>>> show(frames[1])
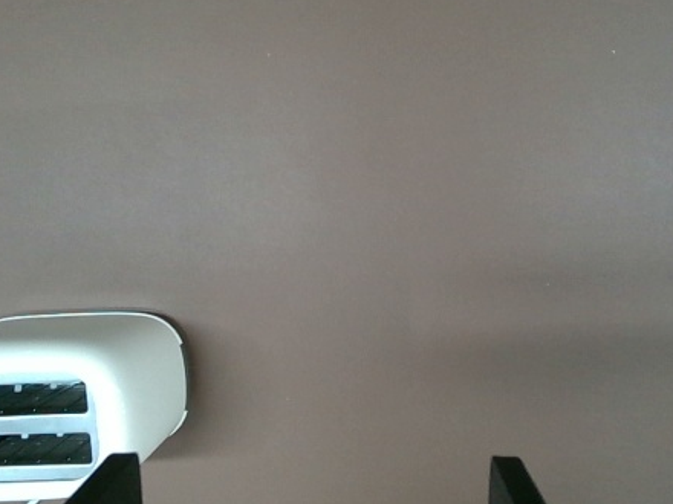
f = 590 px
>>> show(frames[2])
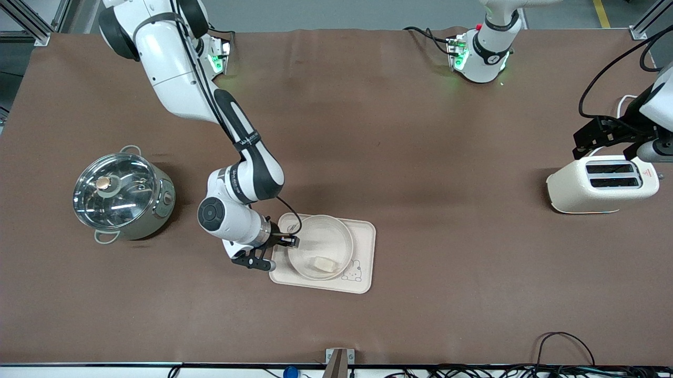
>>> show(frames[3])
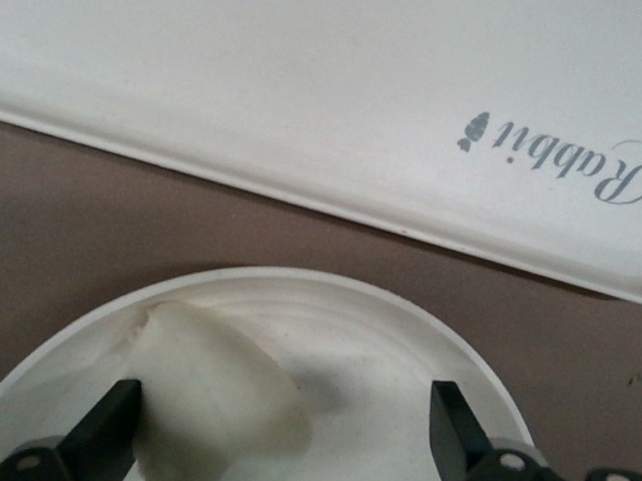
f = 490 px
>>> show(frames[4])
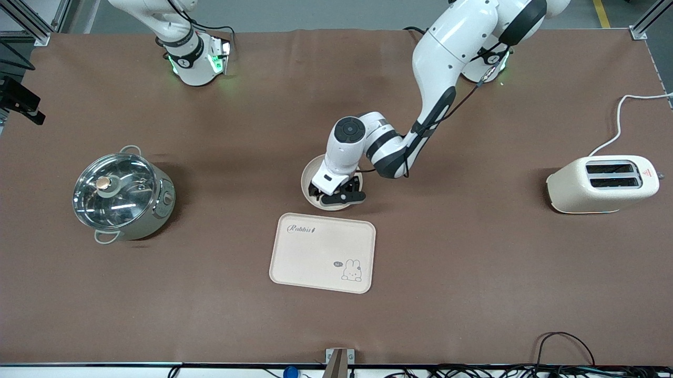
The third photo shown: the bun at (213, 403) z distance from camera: 5.2in
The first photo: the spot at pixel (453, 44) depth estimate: 23.4in
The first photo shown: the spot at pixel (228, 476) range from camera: 24.5in
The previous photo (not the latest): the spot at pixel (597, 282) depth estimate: 7.4in
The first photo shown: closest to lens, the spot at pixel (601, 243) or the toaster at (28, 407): the toaster at (28, 407)
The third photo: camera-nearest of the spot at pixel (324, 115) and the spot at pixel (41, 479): the spot at pixel (41, 479)
